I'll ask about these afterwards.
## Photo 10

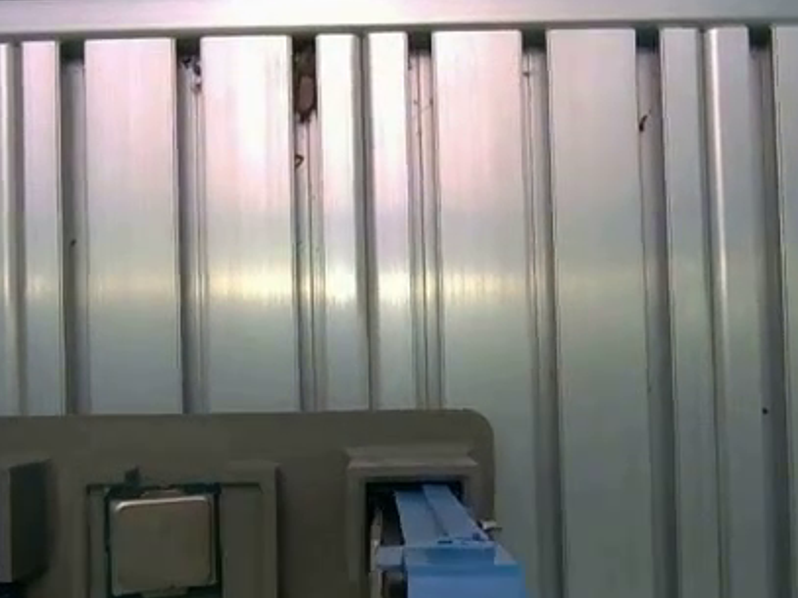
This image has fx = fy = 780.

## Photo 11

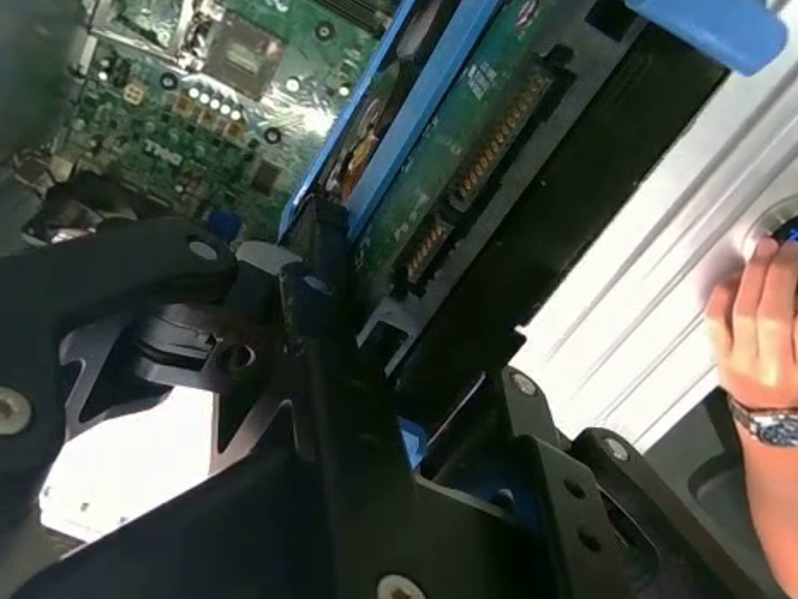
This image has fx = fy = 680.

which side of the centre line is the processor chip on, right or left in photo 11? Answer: left
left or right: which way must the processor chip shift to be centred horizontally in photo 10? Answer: right
